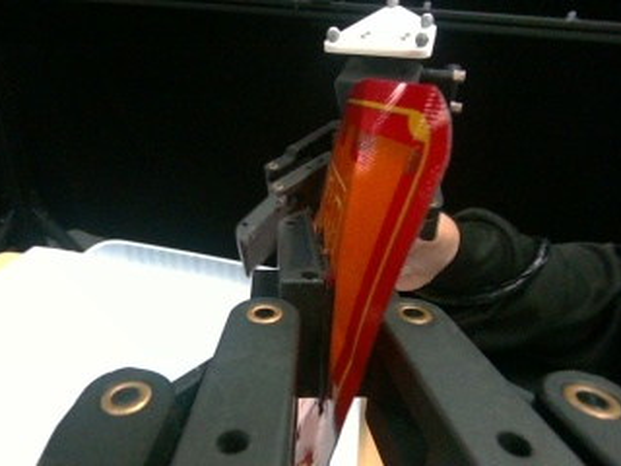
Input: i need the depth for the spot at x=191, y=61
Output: It's about 1.128 m away.
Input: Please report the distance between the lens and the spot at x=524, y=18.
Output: Around 0.941 m.
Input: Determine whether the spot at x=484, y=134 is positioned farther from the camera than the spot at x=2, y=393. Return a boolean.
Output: true
